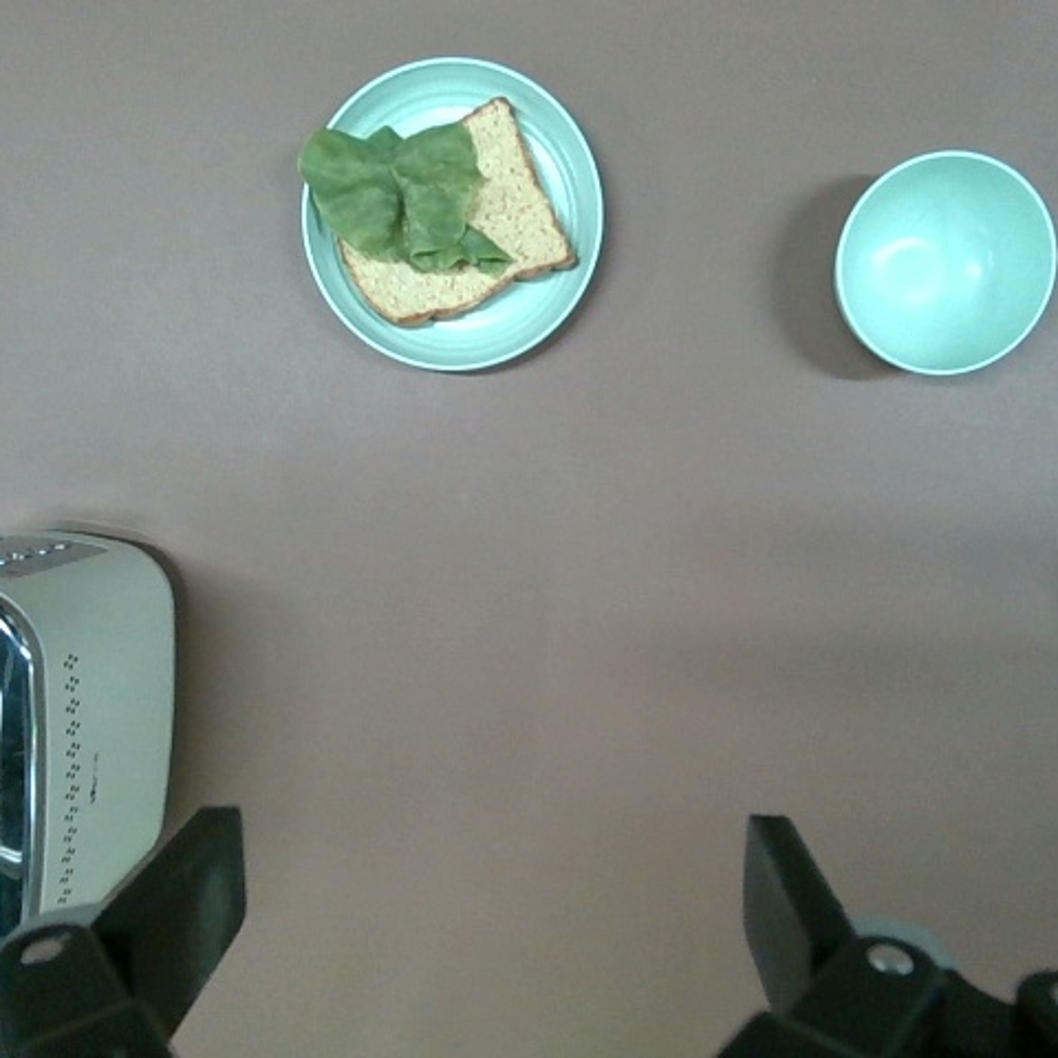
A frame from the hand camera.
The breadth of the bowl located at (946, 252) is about 13 centimeters.
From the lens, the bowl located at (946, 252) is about 57 centimeters away.
